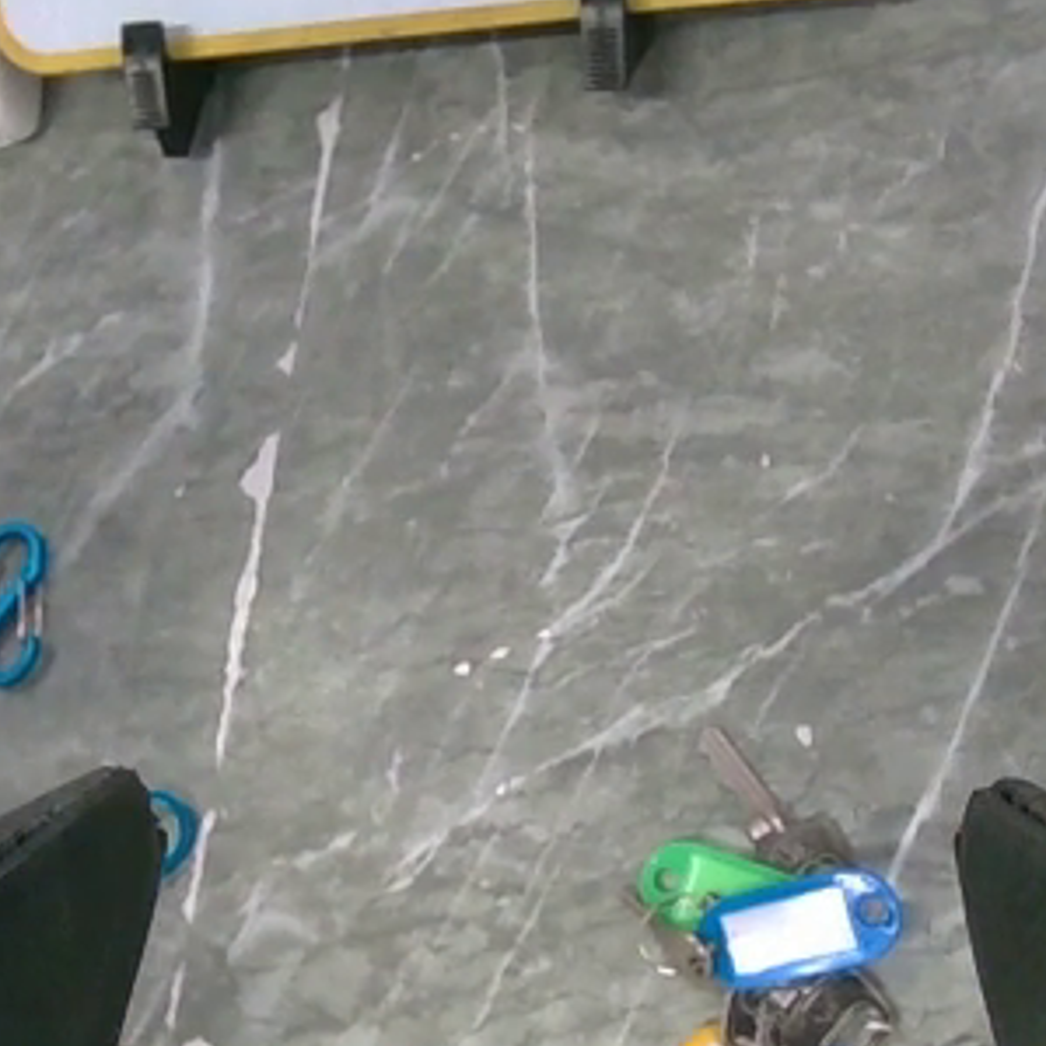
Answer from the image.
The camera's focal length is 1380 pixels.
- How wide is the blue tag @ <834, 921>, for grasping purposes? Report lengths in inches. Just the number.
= 0.8
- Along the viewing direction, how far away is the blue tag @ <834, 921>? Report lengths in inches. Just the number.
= 12.3
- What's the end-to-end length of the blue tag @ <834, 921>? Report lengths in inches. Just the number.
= 1.8
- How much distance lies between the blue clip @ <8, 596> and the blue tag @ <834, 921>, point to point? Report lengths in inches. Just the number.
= 10.4
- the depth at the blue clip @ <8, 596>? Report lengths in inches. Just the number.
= 16.2
